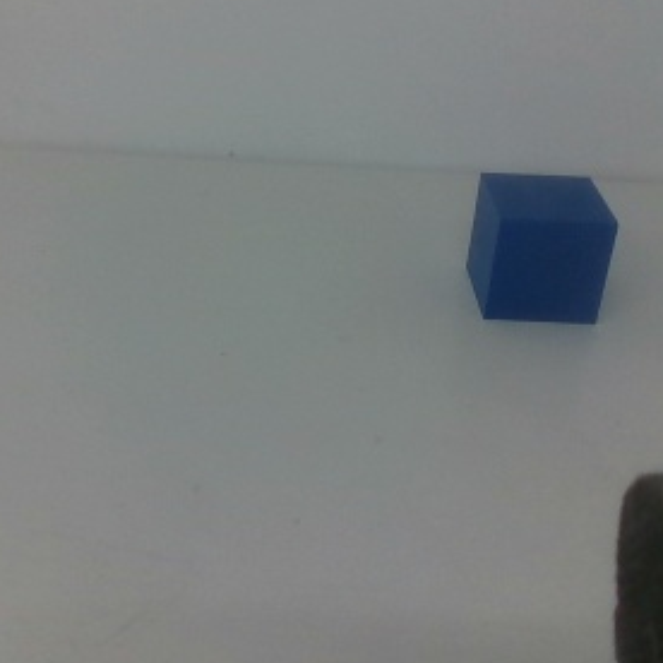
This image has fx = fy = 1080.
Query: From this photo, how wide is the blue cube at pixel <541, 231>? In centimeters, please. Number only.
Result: 6.0
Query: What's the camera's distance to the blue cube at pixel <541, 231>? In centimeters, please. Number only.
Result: 46.3
